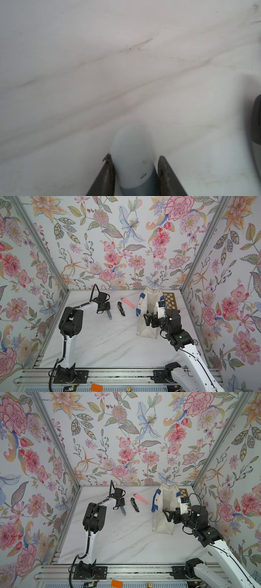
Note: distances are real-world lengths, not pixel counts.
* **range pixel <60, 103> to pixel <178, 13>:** 119mm.
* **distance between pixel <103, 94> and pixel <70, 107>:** 25mm.
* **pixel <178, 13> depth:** 112mm.
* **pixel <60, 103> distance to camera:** 99mm.
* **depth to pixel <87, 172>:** 98mm.
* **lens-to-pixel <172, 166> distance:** 104mm.
